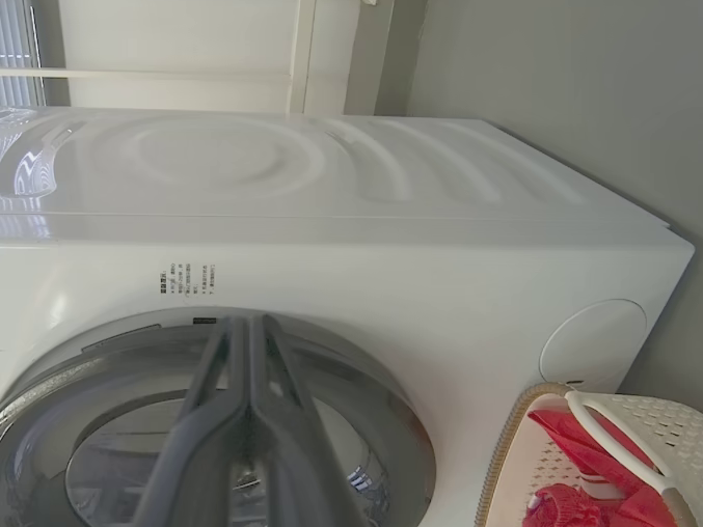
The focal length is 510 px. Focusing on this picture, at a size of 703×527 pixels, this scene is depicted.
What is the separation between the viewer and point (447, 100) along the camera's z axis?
0.904m

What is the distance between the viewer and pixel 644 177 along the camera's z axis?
55.3 centimetres

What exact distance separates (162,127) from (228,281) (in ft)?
1.032

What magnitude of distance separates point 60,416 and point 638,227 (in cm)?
53.5

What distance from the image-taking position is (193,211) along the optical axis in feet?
1.405

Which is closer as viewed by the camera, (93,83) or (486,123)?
(486,123)

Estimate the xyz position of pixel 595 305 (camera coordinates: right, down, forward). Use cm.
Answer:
(20.5, 3.6, 49.4)

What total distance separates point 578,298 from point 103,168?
46.0 cm

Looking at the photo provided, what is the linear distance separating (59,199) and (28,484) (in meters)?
0.273

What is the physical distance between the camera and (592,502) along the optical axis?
0.474 m

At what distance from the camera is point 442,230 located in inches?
18.02

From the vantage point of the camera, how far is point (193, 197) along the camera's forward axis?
44.9cm

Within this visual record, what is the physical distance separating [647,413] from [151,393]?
0.409m

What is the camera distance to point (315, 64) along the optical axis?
108.2 cm

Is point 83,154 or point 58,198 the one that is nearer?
point 58,198

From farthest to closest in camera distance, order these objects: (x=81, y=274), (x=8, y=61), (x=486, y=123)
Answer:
(x=8, y=61), (x=486, y=123), (x=81, y=274)

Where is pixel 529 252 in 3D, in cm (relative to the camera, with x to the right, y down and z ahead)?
(13.8, -0.9, 44.8)

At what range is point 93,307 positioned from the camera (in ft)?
1.248

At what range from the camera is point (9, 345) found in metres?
0.381

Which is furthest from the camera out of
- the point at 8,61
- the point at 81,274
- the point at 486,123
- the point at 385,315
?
the point at 8,61

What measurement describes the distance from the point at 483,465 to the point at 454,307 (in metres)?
0.225

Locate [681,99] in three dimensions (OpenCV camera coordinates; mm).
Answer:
(289, -147, 513)

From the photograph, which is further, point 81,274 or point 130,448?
point 130,448
